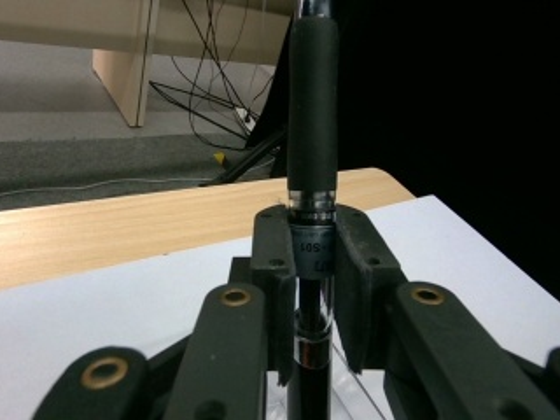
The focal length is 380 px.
Q: the surface at (9, 240) or the surface at (485, 272) nearer to camera
A: the surface at (9, 240)
Q: Report the depth value at the surface at (198, 102).
A: 2.11 metres
Q: Estimate, in the real 3D scene, the distance from the surface at (198, 102) to the surface at (9, 240).
A: 1.93 metres
Q: How far off is the surface at (203, 125) from whoever took this picture?
A: 1.95 metres
Q: What's the camera's distance to the surface at (4, 154)?
A: 1.32 metres
